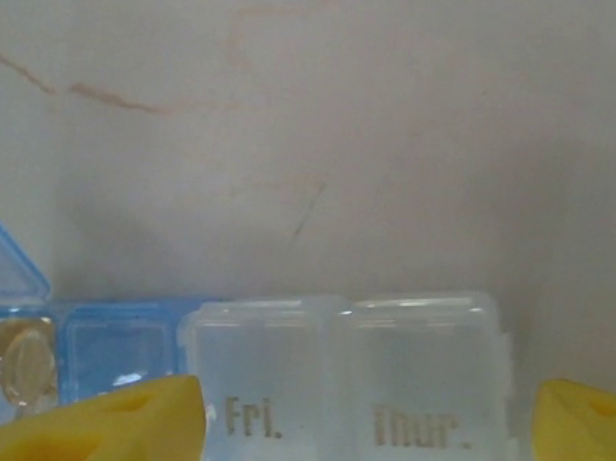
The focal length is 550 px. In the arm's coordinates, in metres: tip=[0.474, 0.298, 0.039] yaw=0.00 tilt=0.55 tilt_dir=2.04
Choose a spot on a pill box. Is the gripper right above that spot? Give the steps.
Pill box: at (358, 419)
Where the gripper would land: (368, 402)
Gap right in the picture ≈ -0.002 m
Gap up in the picture ≈ -0.004 m
Picture right, in the arm's axes = (cos(yaw), sin(yaw)) = (cos(0.00), sin(0.00)) = (1.000, 0.000)
Picture up, in the arm's axes = (-sin(yaw), cos(yaw)) = (0.000, 1.000)
Move = gap right × picture right + gap up × picture up = -0.002 × (1.000, 0.000) + (-0.004) × (0.000, 1.000) = (-0.002, -0.004) m
Target = tip + move = (0.474, 0.298) + (-0.002, -0.004) = (0.472, 0.294) m
Distance to move = √((-0.002)² + (-0.004)²) = 0.004 m
Lined up (within 0.02 m)? 0.004 < 0.02, so yes
